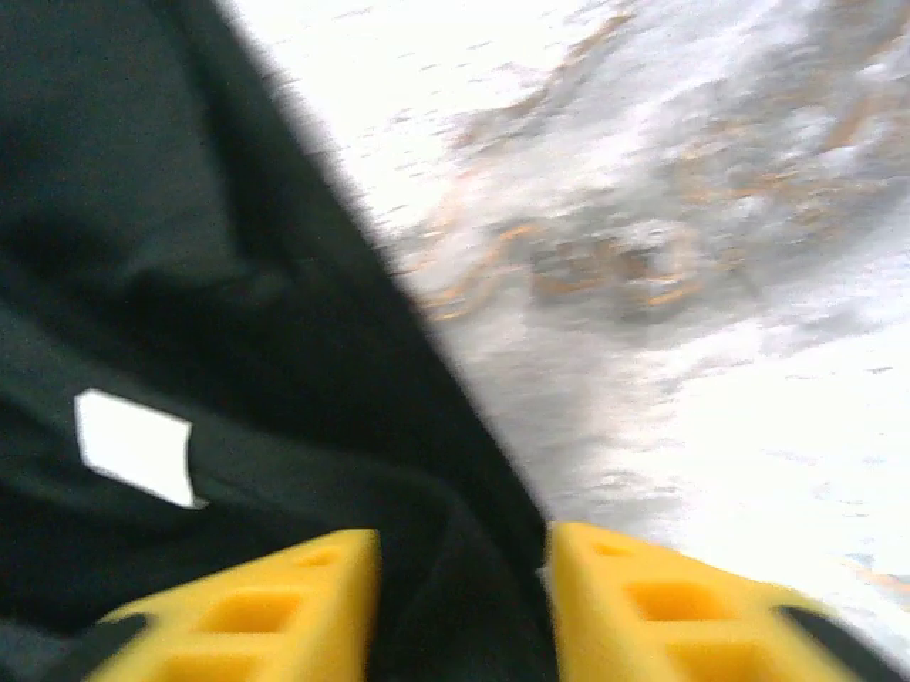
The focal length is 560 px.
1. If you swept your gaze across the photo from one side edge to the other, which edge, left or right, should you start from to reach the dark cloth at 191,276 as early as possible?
left
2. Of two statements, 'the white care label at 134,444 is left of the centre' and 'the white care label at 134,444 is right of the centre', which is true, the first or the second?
the first
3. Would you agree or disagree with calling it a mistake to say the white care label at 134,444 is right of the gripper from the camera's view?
agree
